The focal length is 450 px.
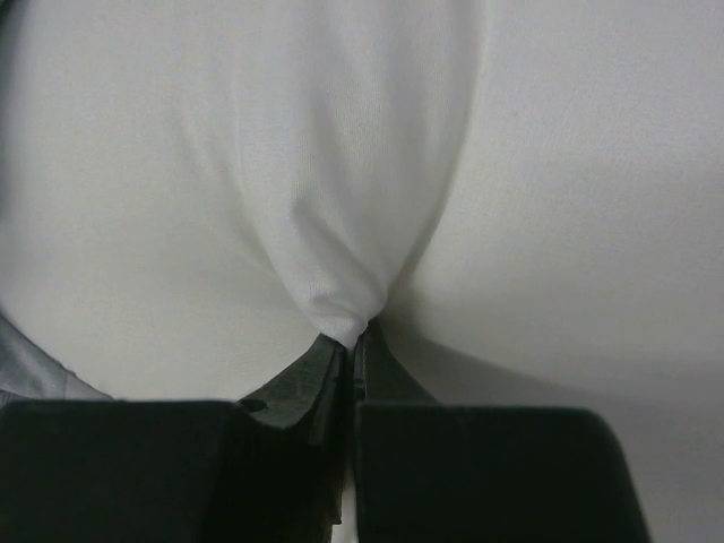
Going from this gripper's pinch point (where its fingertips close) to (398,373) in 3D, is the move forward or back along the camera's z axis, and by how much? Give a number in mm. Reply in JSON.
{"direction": "back", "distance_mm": 56}

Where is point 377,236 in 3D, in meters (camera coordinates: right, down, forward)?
(0.002, -0.009, 0.124)

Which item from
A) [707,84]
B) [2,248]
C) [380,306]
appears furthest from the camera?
[2,248]

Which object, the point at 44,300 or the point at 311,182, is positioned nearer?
the point at 311,182

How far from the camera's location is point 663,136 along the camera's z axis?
97mm

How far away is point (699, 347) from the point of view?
0.106 m

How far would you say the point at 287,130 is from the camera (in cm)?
11.9

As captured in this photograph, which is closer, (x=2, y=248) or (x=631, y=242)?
(x=631, y=242)

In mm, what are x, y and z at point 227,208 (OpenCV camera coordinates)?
(-45, -19, 141)

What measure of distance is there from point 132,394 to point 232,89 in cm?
13.2

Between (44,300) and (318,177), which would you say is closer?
(318,177)

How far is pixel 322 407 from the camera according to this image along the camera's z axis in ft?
0.243

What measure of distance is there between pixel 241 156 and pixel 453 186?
0.062 m

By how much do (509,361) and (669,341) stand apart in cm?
3.9

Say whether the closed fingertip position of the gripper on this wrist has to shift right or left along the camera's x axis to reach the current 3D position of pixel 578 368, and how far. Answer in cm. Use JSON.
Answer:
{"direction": "right", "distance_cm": 6.1}

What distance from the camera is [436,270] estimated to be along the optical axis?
0.124 metres

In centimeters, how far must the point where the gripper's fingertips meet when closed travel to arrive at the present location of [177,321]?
7.0

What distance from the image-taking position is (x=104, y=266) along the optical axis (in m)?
0.169

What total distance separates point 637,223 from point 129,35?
0.158 metres

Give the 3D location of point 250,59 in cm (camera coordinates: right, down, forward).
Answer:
(-3.4, -5.9, 12.4)

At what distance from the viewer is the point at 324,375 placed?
92mm

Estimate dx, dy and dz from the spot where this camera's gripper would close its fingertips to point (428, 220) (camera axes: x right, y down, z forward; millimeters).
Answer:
(21, -32, -28)

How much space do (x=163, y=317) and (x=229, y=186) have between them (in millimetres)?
63

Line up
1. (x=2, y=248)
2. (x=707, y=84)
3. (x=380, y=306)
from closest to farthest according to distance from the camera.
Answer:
1. (x=707, y=84)
2. (x=380, y=306)
3. (x=2, y=248)

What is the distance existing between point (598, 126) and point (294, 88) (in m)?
0.076

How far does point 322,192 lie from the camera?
120mm

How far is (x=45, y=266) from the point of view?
180mm
